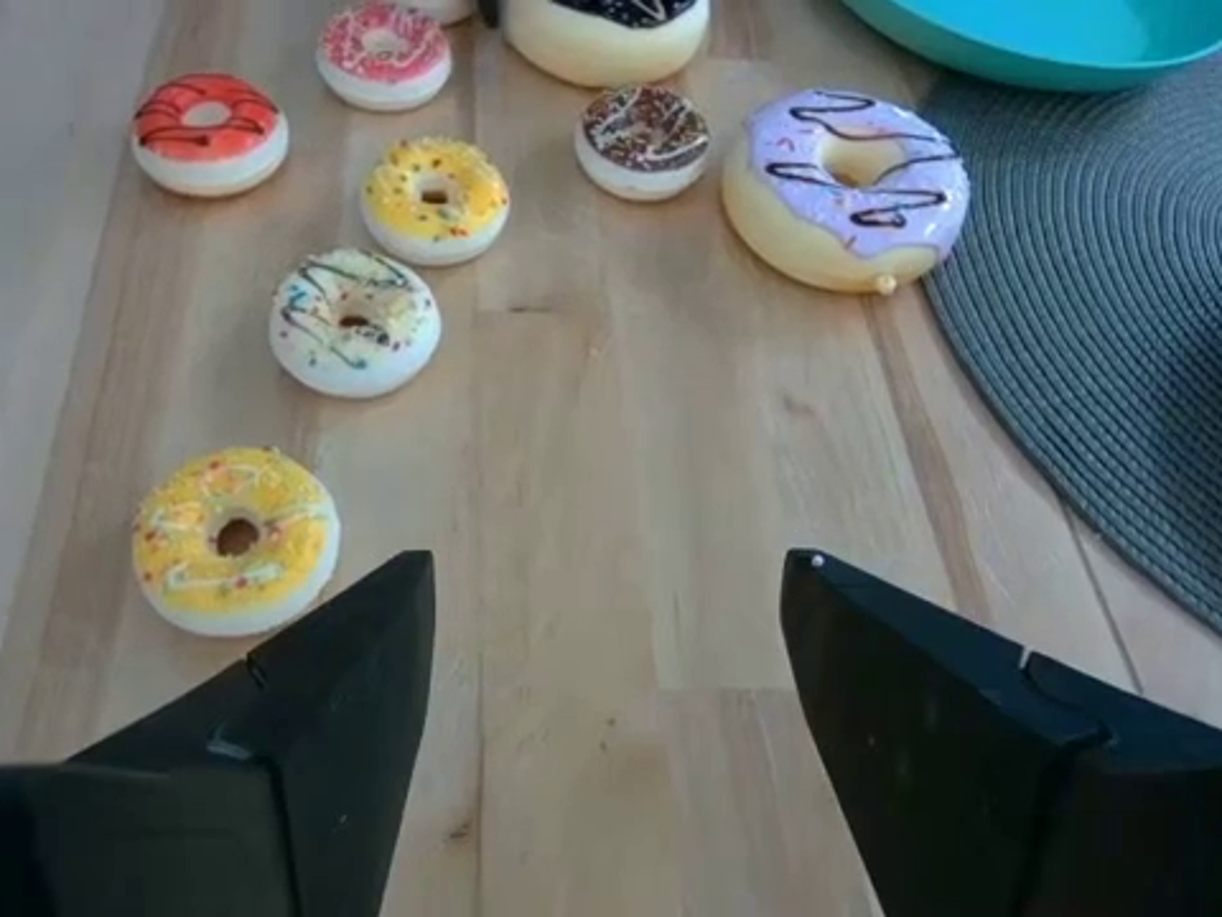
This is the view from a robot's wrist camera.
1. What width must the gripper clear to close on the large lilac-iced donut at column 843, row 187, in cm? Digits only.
7.9
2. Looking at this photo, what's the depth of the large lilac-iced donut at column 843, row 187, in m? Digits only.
0.274
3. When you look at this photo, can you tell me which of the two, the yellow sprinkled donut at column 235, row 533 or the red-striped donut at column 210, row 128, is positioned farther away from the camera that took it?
red-striped donut
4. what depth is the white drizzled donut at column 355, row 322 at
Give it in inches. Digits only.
9.4
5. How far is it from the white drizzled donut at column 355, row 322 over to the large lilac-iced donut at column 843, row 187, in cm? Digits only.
16.5
